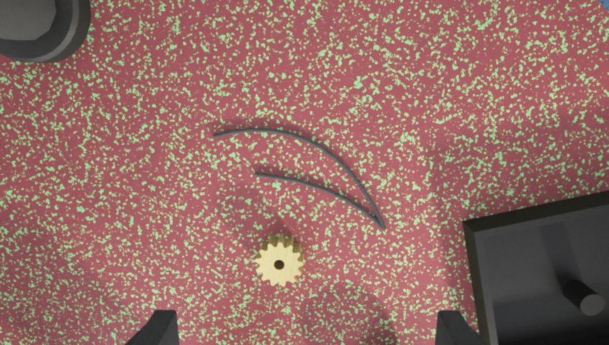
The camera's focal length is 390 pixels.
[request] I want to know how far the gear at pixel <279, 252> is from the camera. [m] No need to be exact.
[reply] Around 0.34 m.
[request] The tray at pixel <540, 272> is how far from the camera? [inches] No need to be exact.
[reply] Estimated at 14 in.
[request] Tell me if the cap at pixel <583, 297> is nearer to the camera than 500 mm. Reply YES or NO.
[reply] YES
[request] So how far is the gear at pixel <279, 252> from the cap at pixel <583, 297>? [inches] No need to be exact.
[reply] Estimated: 10 in.
